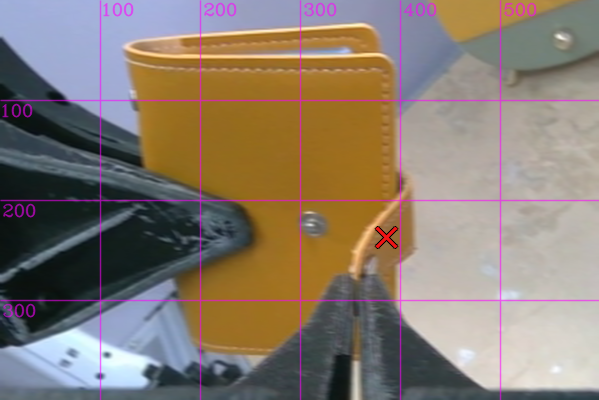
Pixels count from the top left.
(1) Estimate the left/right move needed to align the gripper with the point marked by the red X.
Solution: Right: 0.8 centimetres.
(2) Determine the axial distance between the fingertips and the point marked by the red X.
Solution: 1.1 centimetres.
